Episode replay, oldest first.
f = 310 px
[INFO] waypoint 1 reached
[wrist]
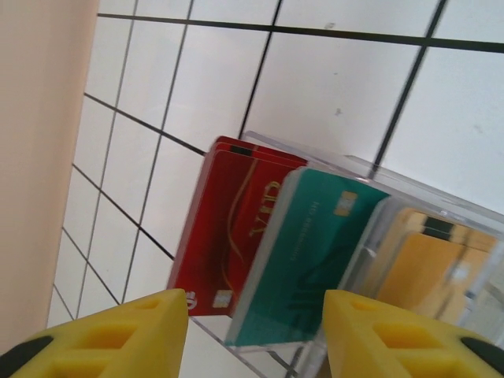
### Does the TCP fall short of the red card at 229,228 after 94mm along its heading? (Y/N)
N.

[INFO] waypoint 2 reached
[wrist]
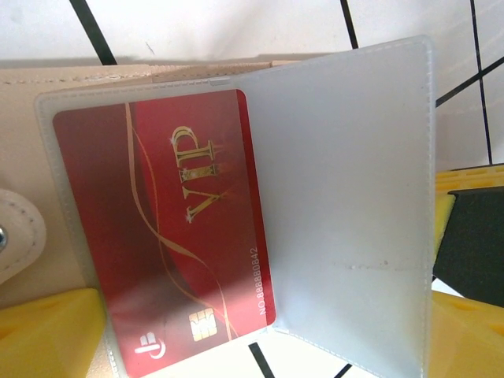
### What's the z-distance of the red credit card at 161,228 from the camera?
About 96mm.

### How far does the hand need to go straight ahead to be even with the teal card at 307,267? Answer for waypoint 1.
About 35mm.

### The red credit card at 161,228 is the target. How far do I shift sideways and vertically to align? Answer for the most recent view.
Left by 29mm; up by 19mm.

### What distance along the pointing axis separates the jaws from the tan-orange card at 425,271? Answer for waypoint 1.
About 17mm.

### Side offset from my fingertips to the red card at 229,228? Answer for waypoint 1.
Left by 11mm.

